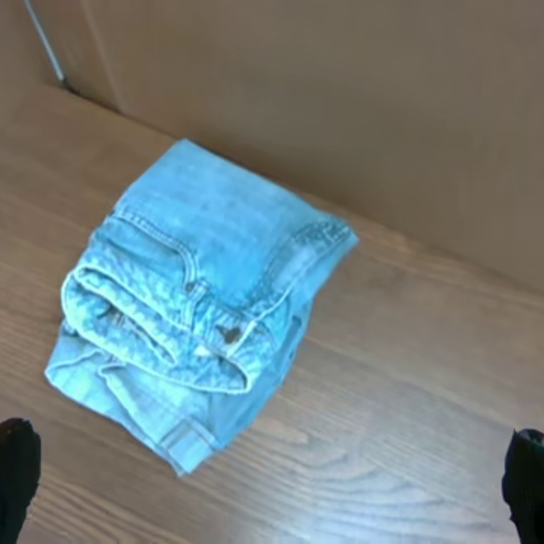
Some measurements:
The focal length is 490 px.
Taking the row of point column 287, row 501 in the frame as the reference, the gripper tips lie above it.
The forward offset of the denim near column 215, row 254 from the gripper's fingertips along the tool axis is 36 cm.
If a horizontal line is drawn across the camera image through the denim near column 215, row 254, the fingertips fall below it.
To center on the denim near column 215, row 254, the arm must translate left.
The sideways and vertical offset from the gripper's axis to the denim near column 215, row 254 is 6 cm to the left and 12 cm down.
